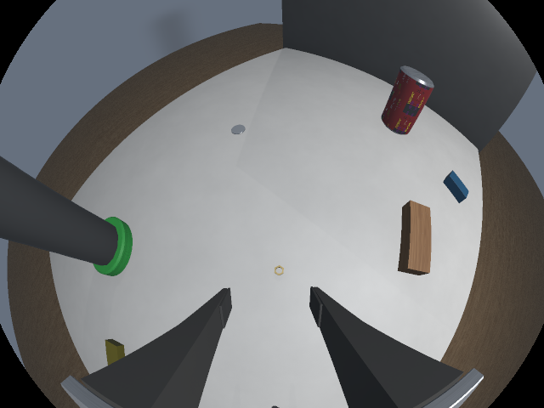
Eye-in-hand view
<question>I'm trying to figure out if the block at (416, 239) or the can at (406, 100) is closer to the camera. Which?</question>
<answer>The block.</answer>
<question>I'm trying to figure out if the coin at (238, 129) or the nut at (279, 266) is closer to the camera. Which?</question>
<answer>The nut.</answer>
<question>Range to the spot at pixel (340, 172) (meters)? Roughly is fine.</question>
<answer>About 0.24 m.</answer>
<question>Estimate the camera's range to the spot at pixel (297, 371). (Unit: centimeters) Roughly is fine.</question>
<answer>About 14 cm.</answer>
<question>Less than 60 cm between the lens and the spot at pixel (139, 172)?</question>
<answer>Yes.</answer>
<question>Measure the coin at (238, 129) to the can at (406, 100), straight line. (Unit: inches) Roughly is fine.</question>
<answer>About 11 in.</answer>
